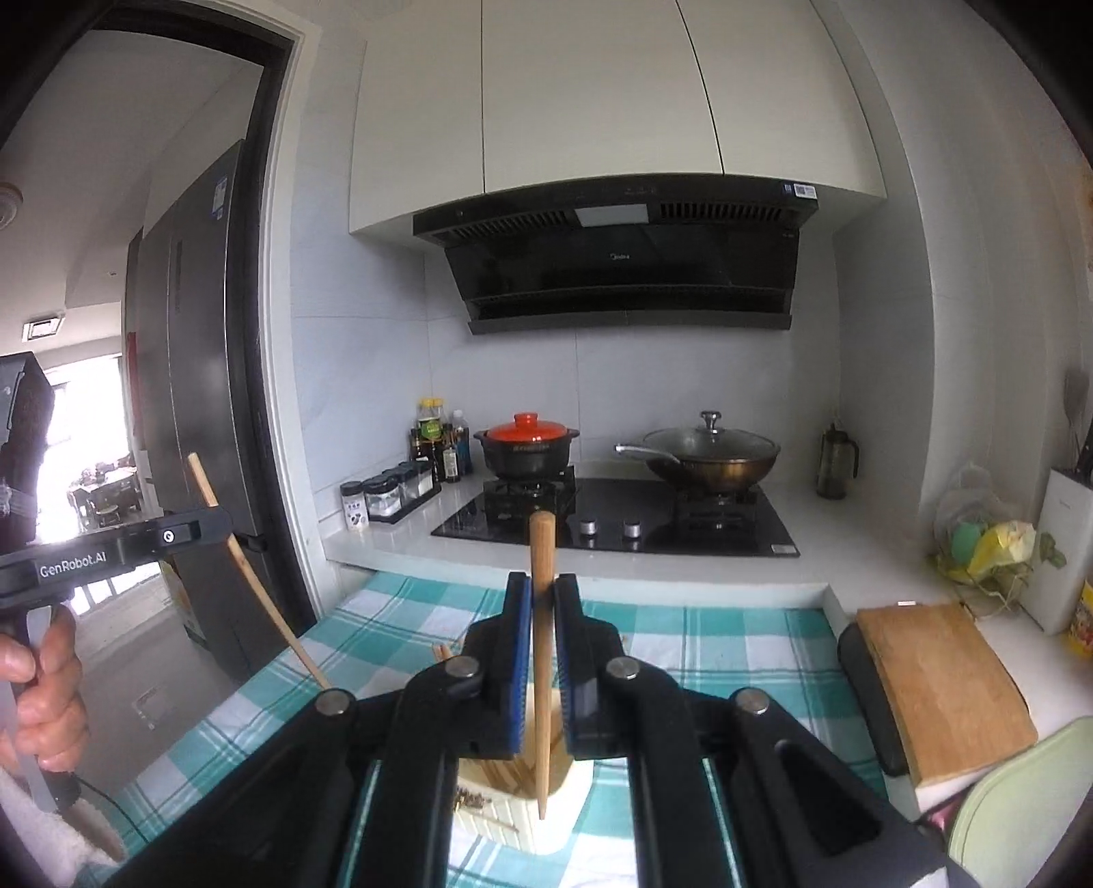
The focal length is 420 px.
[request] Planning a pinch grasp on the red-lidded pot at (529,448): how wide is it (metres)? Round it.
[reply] 0.20 metres
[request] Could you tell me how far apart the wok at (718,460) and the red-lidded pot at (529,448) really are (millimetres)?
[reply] 404 millimetres
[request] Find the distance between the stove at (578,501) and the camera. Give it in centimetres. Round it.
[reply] 103 centimetres
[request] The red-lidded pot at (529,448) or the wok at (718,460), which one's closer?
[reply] the wok
